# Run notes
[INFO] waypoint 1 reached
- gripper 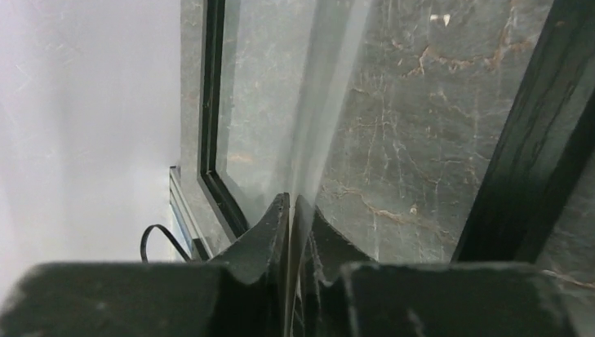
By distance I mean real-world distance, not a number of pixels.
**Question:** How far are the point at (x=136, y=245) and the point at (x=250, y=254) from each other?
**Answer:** I'd say 69.3 centimeters.

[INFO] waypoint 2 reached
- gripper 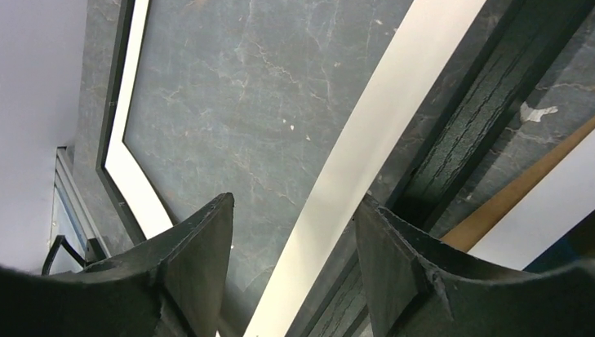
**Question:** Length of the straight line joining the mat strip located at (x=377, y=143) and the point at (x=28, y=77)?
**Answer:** Close to 57.0 centimeters.

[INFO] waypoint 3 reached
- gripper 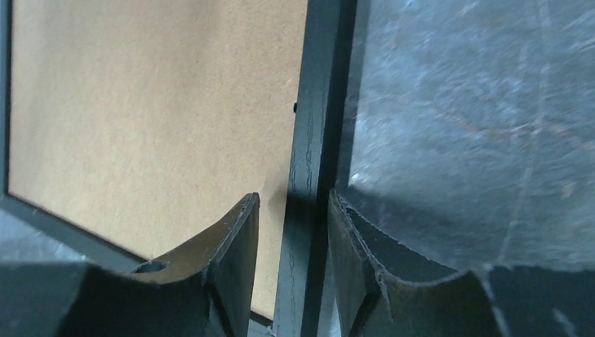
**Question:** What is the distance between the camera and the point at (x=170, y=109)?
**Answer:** 19.6 centimeters or so.

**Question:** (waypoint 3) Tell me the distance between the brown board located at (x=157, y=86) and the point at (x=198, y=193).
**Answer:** 6.8 centimeters

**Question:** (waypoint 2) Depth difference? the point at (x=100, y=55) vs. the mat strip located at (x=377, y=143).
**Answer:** My estimate is 26.5 centimeters.

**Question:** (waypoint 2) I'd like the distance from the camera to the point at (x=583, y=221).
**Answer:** About 11.3 centimeters from the camera.

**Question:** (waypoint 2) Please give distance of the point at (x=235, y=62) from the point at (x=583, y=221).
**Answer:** roughly 20.1 centimeters

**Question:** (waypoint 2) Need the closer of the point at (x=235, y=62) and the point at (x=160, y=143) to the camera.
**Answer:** It's the point at (x=235, y=62).

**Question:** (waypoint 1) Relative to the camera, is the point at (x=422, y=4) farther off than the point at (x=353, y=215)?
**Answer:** no

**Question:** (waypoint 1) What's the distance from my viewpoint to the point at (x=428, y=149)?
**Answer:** Somewhere near 13.7 centimeters.

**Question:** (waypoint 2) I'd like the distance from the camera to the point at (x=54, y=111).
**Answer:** Somewhere near 55.7 centimeters.

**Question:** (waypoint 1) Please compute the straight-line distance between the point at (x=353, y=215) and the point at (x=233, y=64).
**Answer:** It's about 19.9 centimeters.

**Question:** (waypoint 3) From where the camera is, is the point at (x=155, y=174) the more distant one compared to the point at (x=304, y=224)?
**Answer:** yes

